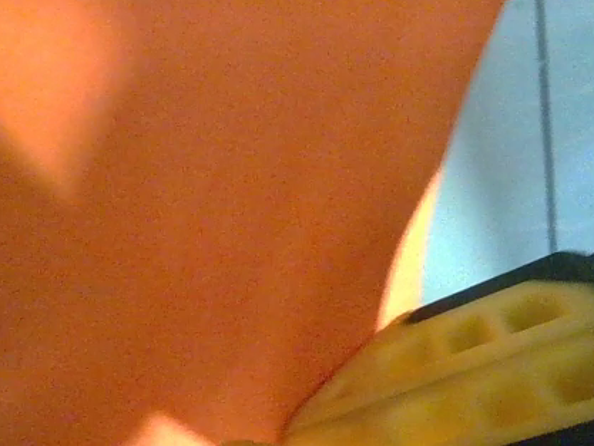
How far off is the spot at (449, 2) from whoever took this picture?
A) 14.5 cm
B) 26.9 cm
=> A
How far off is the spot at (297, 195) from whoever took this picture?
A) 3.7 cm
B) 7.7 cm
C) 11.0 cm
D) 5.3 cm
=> C
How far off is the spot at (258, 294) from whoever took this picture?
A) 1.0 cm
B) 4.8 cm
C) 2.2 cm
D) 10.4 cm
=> D
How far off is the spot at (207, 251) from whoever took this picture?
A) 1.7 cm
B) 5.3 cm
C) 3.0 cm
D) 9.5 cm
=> D
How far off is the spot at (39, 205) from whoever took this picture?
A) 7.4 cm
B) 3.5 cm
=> A
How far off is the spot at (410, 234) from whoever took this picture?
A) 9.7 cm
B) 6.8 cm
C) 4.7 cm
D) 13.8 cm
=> D
